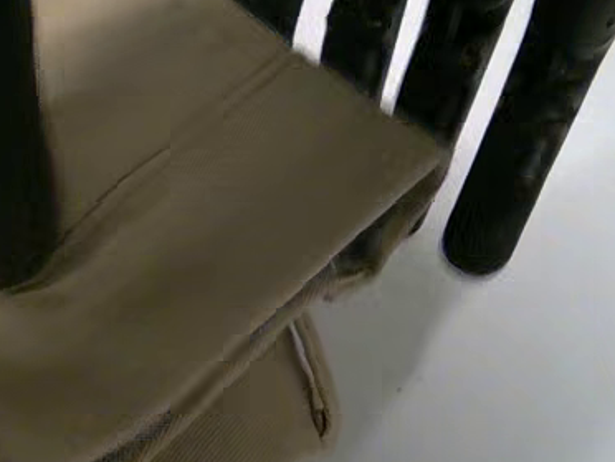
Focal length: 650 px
the point at (539, 375) depth from viewpoint - 18.8 centimetres.
the point at (539, 375) ↔ the point at (490, 393) distance - 2.0 centimetres.
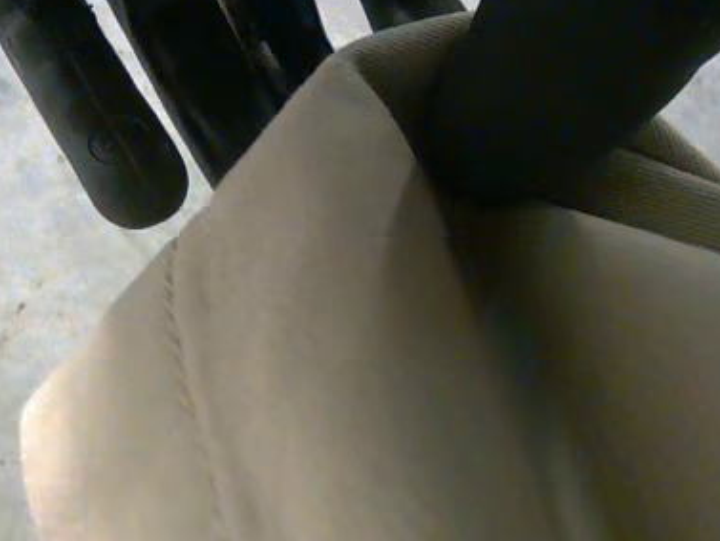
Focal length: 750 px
the point at (39, 239) depth from viewpoint - 74.0 centimetres.
the point at (134, 241) ↔ the point at (54, 276) distance - 8.4 centimetres.
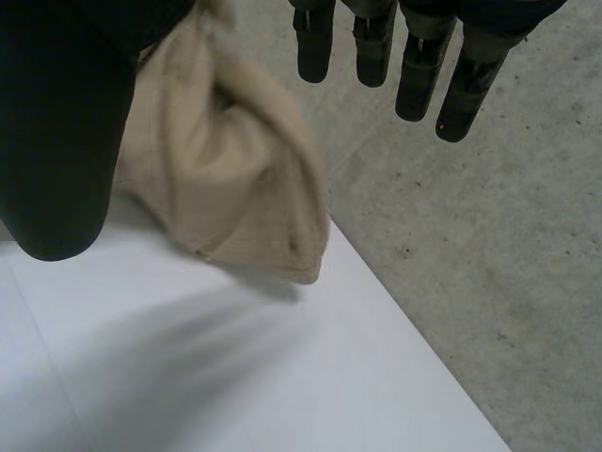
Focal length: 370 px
the point at (571, 307) depth from viewpoint - 54.3 centimetres.
the point at (51, 320) ↔ the point at (289, 330) distance - 24.4 centimetres.
